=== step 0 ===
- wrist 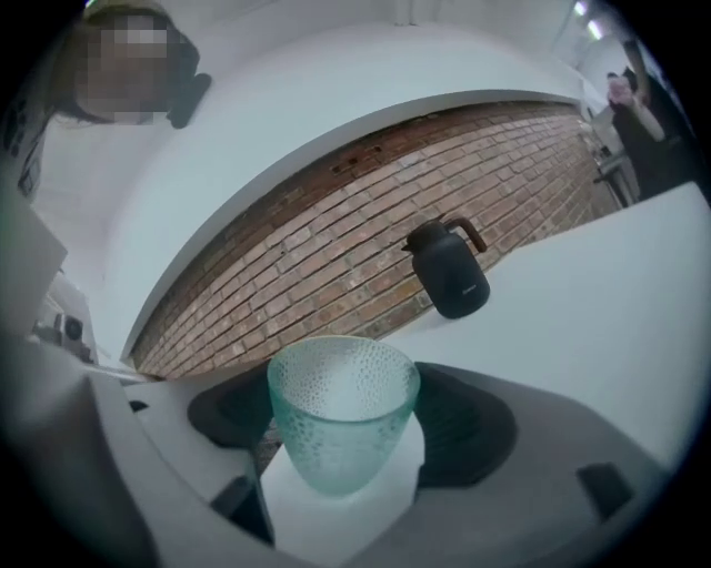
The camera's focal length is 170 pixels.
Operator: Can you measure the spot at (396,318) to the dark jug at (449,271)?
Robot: My estimate is 25.7 centimetres.
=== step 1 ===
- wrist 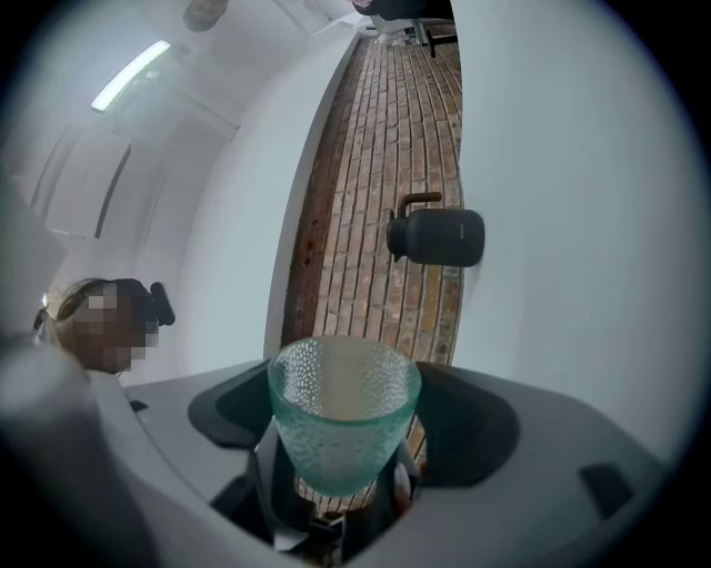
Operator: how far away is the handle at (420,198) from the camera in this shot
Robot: 37.3 centimetres or so.
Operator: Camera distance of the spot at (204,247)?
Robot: I'd estimate 107.6 centimetres.
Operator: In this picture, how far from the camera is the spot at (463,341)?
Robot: About 37.5 centimetres.
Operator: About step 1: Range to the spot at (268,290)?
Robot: Around 64.2 centimetres.
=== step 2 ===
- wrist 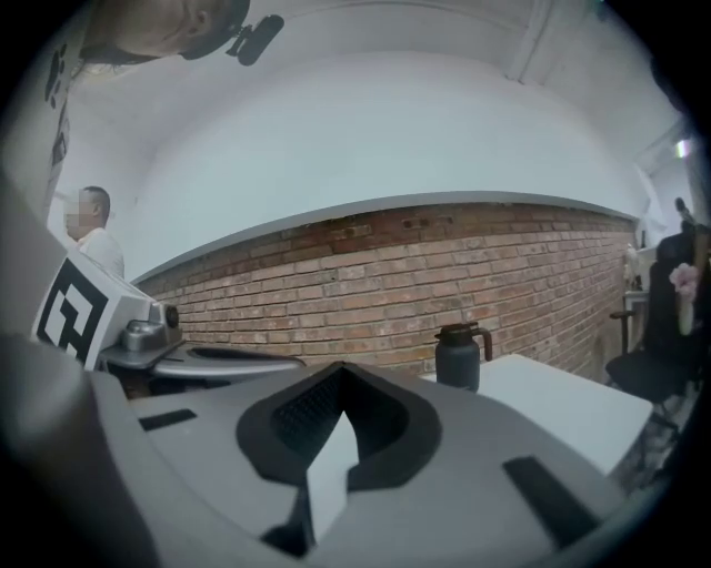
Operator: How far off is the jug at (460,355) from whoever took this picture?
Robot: Looks like 39.0 centimetres.
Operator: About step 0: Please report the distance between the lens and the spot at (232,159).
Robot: 50.1 centimetres.
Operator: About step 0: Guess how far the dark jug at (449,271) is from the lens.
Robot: Estimated at 30.8 centimetres.
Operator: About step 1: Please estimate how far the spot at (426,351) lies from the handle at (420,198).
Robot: That's roughly 45.3 centimetres.
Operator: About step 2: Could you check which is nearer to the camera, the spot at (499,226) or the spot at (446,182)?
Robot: The closer one is the spot at (446,182).
